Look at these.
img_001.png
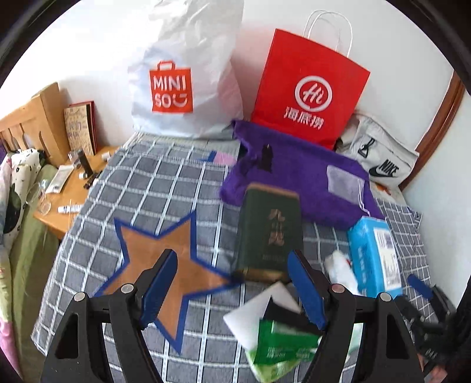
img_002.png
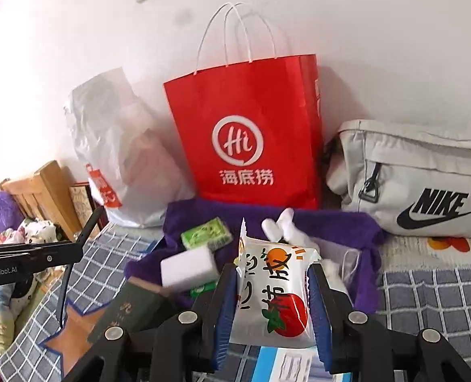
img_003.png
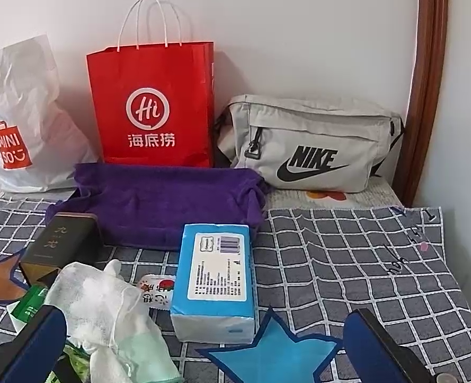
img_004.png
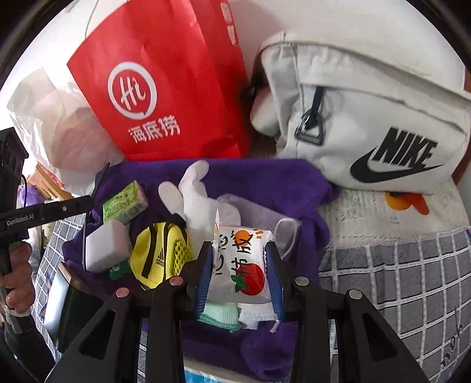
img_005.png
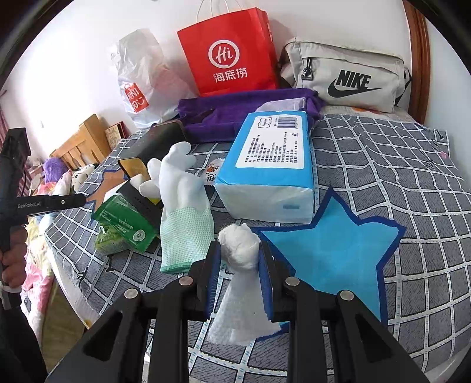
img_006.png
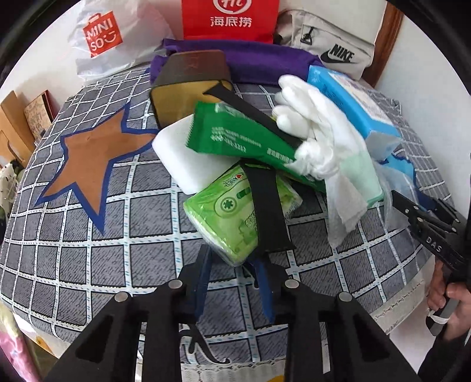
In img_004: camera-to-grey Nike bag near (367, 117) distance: 128 mm
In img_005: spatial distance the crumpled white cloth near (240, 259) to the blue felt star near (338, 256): 92 mm
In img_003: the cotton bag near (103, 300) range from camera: 319 mm
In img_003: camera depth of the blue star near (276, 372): 313 mm
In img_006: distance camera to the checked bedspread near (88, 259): 114 mm
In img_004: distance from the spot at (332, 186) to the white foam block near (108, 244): 285 mm
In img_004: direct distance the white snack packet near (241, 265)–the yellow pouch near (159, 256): 89 mm
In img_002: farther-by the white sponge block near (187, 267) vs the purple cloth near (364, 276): 72 mm
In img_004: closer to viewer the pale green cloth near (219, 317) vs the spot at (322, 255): the pale green cloth near (219, 317)
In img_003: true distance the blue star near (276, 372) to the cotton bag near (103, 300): 204 mm
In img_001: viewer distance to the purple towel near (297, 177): 356 mm
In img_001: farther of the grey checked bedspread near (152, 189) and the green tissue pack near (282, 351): the grey checked bedspread
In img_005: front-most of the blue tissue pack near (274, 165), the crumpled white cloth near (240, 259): the crumpled white cloth
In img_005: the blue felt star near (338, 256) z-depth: 141 mm
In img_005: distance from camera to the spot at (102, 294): 159 mm
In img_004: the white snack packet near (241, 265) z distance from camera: 118 mm
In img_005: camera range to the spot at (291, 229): 175 mm
